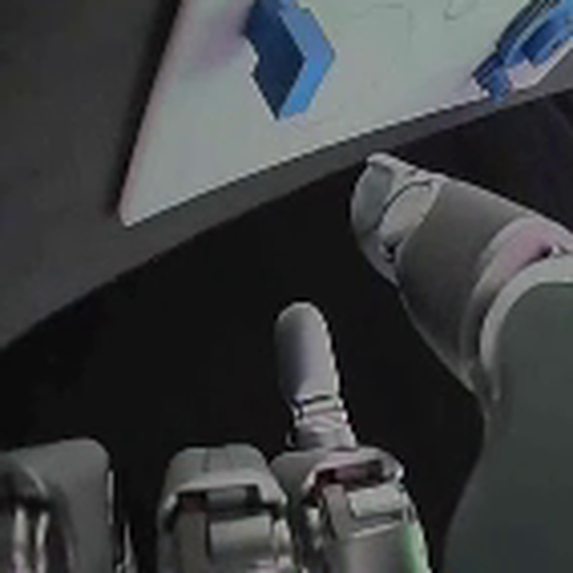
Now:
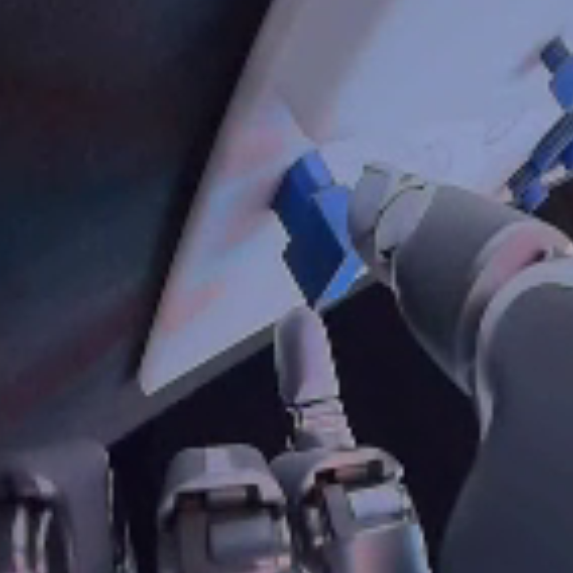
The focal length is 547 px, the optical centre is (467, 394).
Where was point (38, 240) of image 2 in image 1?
[39, 36]
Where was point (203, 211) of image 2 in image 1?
[182, 31]
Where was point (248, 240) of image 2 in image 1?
[223, 65]
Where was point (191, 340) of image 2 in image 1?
[172, 175]
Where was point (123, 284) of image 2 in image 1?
[107, 103]
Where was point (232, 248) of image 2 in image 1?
[208, 72]
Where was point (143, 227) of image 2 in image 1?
[128, 45]
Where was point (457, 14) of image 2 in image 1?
out of view
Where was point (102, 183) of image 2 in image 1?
out of view
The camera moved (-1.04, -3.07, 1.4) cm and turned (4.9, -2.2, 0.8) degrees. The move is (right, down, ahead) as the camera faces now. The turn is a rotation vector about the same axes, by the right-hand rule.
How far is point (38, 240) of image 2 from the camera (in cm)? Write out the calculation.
Match in image 1: (39, 36)
Lens distortion: too large to triangulate
Depth by eye: about 8.4 cm
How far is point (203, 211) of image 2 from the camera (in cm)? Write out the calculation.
Match in image 1: (182, 31)
Lens distortion: too large to triangulate
Depth by eye: about 11.4 cm
